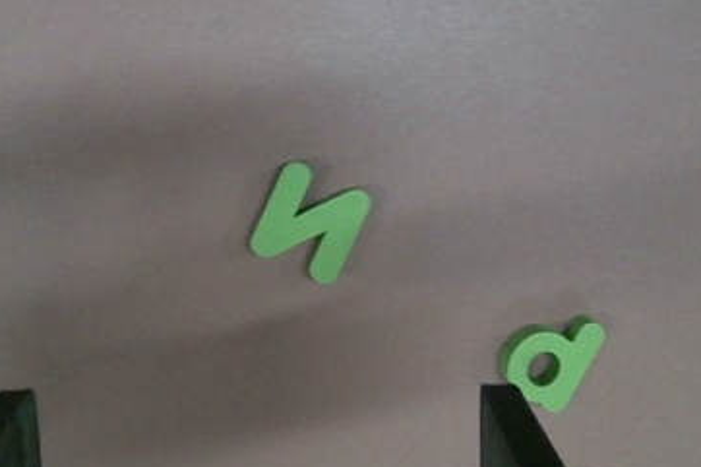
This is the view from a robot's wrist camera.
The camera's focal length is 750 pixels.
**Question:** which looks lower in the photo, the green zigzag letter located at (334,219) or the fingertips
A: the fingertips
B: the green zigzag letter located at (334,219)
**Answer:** A

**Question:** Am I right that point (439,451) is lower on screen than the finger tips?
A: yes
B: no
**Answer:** A

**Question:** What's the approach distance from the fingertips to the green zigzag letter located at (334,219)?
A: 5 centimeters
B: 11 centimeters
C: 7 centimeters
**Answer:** C

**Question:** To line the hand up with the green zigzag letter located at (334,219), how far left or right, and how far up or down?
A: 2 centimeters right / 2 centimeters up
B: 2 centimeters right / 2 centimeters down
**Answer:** A

